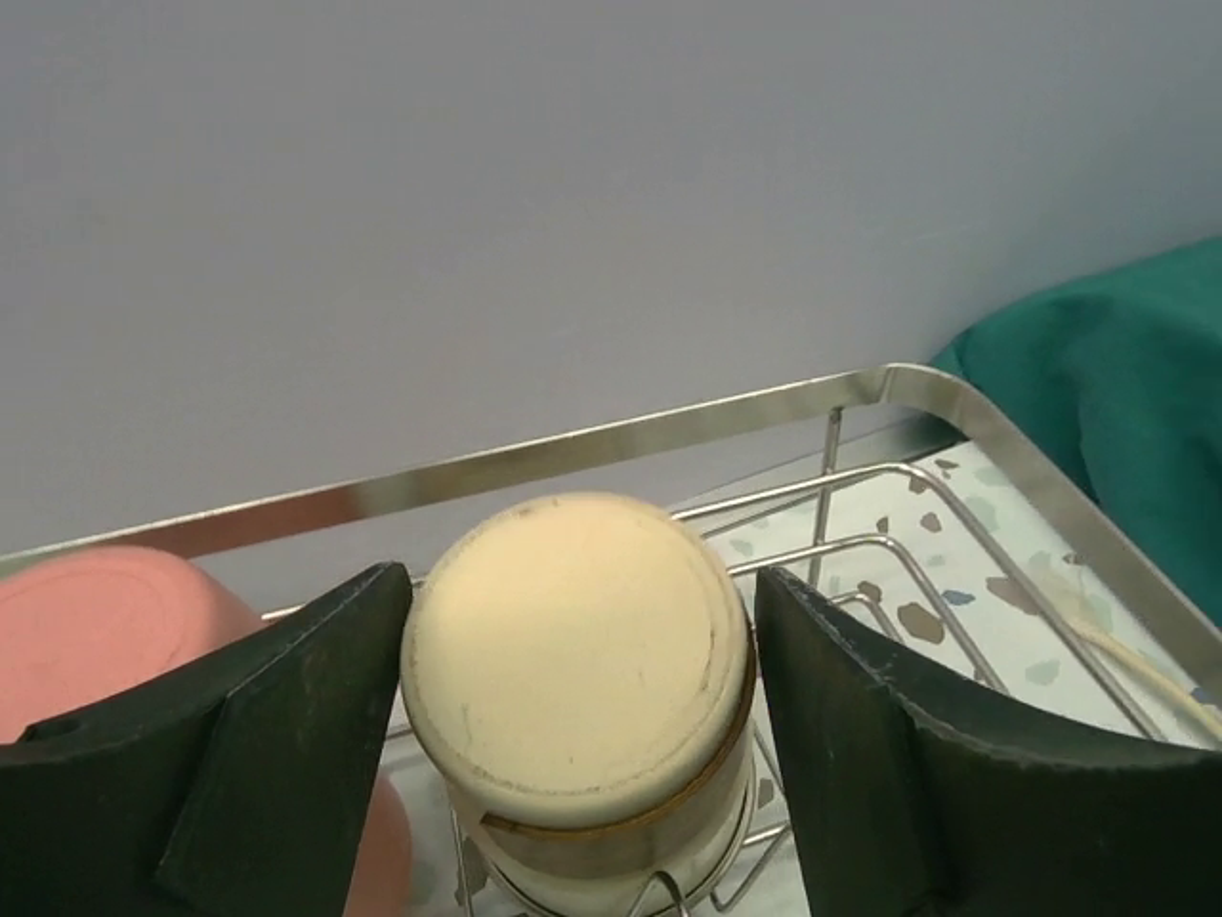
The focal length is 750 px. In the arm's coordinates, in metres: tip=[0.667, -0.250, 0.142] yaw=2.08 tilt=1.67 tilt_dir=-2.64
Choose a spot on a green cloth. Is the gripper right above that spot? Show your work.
Green cloth: pixel (1100, 363)
Going straight down, the gripper lands at: (582, 587)
Gap right in the image ≈ 0.196 m
Gap up in the image ≈ 0.146 m
Image right, in the arm's axes = (cos(yaw), sin(yaw)) = (cos(2.08), sin(2.08)) = (-0.487, 0.873)
Image up, in the arm's axes = (-sin(yaw), cos(yaw)) = (-0.873, -0.487)
Move = gap right × image right + gap up × image up = 0.196 × (-0.487, 0.873) + 0.146 × (-0.873, -0.487) = (-0.223, 0.100) m
Goal = tip + move = (0.667, -0.250) + (-0.223, 0.100) = (0.444, -0.150) m
Distance to move = √((-0.223)² + 0.100²) = 0.244 m
Lined up (within 0.02 m)? 0.244 ≥ 0.02, so no
